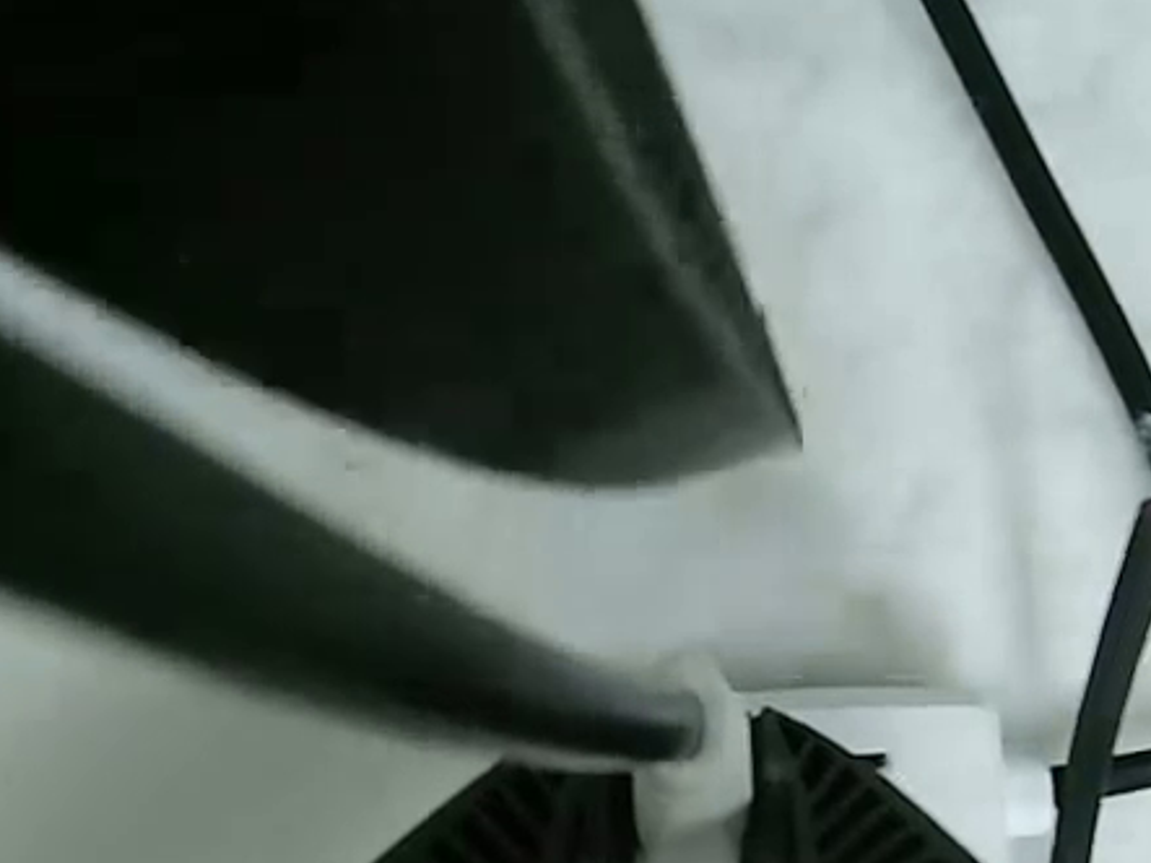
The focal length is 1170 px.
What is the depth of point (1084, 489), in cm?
13.7
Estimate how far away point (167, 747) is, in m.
0.131
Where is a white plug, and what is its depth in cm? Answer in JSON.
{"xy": [684, 859], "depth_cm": 12.4}
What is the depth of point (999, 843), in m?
0.138
